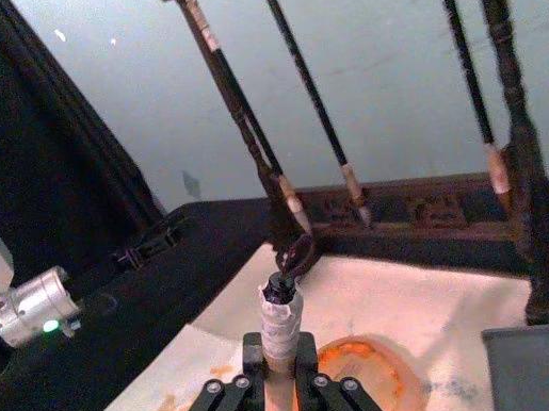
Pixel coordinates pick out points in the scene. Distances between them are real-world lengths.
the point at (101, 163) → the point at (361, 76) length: 719 mm.
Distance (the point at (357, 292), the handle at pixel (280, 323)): 317 mm.
